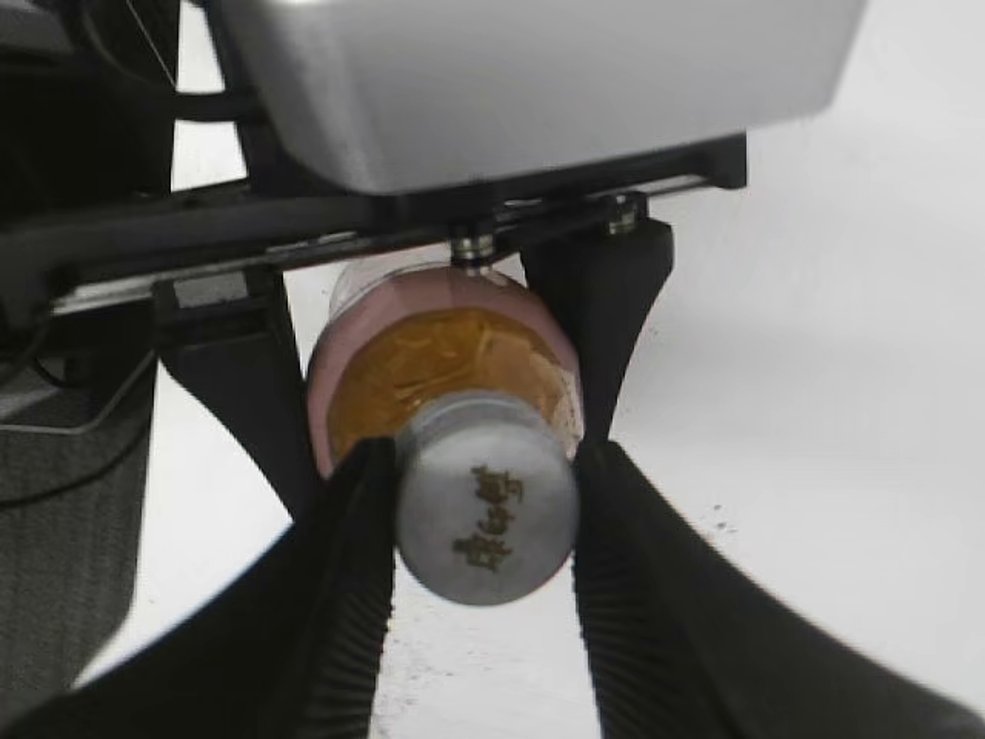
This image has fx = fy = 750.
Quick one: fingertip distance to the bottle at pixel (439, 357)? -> ~33 millimeters.
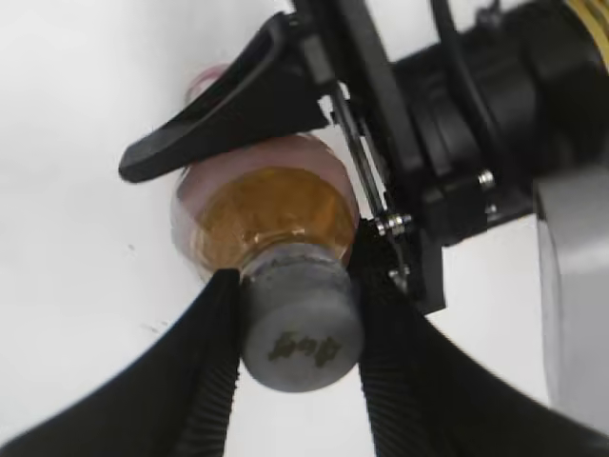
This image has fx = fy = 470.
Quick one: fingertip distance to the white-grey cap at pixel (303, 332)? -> ~17 millimeters.
